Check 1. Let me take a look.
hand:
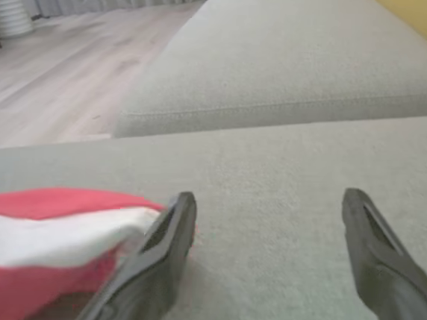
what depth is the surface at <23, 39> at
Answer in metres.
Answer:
Roughly 2.991 m from the viewpoint.
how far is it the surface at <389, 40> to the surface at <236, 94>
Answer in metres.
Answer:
I get 0.294 m.
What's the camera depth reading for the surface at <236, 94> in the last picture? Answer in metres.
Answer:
Roughly 0.534 m.
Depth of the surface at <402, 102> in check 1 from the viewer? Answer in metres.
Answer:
It's about 0.475 m away.
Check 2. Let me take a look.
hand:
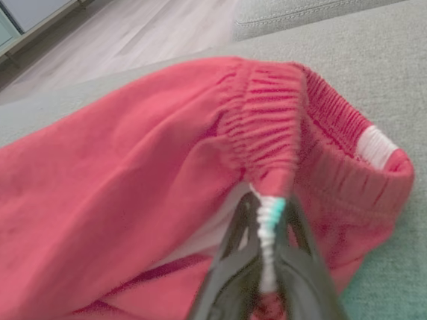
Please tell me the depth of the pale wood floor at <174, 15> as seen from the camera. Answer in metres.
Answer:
Somewhere near 1.953 m.
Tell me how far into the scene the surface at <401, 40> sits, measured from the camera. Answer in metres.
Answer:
I'd say 0.224 m.
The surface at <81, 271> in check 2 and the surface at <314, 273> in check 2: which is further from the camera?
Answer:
The surface at <81, 271> in check 2 is deeper.
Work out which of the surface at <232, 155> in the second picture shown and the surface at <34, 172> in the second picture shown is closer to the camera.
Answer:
The surface at <232, 155> in the second picture shown is nearer the lens.
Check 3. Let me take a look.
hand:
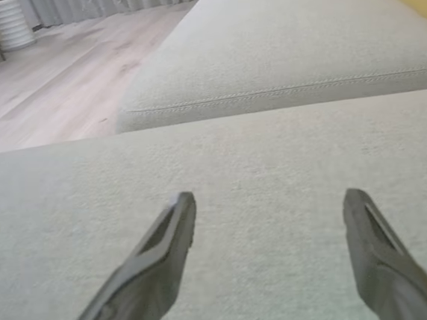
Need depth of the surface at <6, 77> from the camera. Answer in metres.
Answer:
Close to 2.435 m.
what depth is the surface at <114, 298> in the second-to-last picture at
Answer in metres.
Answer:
It's roughly 0.119 m from the lens.
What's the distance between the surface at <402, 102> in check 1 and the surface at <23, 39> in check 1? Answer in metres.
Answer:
Roughly 3.132 m.
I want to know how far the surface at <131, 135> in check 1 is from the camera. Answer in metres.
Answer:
Looks like 0.565 m.
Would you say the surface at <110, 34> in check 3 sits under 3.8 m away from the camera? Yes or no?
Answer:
yes
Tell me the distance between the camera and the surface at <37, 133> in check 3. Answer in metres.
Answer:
Looks like 1.511 m.
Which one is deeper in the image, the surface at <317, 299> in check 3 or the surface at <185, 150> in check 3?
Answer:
Probably the surface at <185, 150> in check 3.
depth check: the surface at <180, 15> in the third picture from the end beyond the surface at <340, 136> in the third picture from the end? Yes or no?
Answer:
yes
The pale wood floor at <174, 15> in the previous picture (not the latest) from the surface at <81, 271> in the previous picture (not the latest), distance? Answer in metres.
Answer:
Straight line: 1.998 m.
